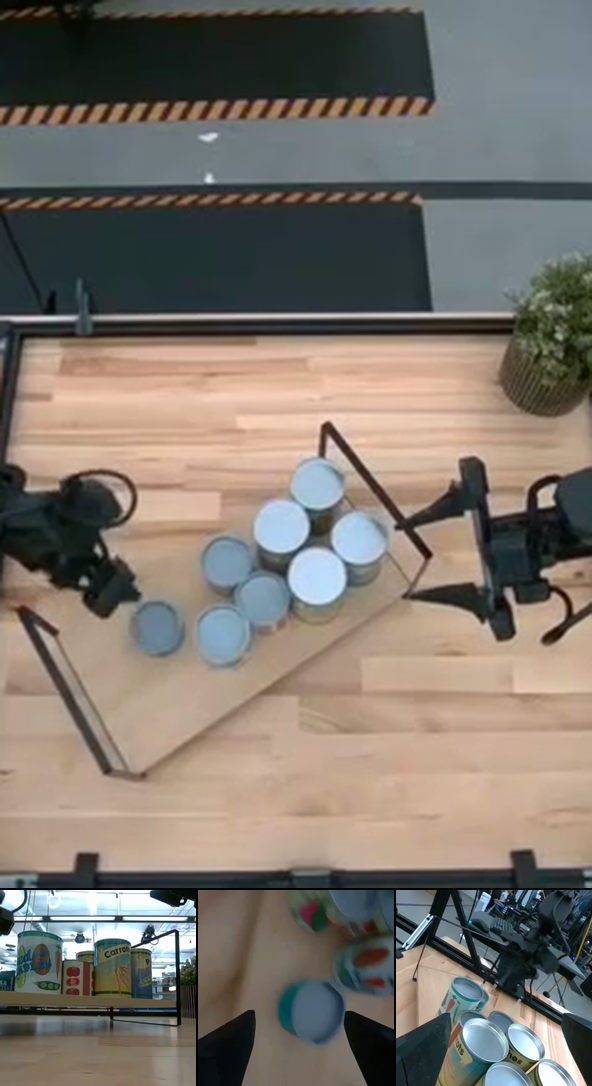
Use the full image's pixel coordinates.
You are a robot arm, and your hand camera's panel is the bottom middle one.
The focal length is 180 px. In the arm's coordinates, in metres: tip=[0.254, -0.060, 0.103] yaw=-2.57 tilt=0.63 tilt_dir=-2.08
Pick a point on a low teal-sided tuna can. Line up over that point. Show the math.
Low teal-sided tuna can: at (313, 1011)
Where the gripper would land: (256, 1005)
Offset right in the image ≈ 0.054 m
Offset up in the image ≈ -0.008 m
Image right, in the arm's axes = (cos(yaw), sin(yaw)) = (cos(-2.57), sin(-2.57)) = (-0.841, -0.541)
Image up, in the arm's axes = (-sin(yaw), cos(yaw)) = (0.541, -0.841)
Move = offset right * image right + offset up * image up = 0.054 * (-0.841, -0.541) + (-0.008) * (0.541, -0.841) = (-0.050, -0.022) m
New position = tip + move = (0.254, -0.060) + (-0.050, -0.022) = (0.204, -0.082) m
Distance to move = sqrt((-0.050)^2 + (-0.022)^2) = 0.055 m
Already lined up (within 0.02 m)? 0.055 >= 0.02, so no
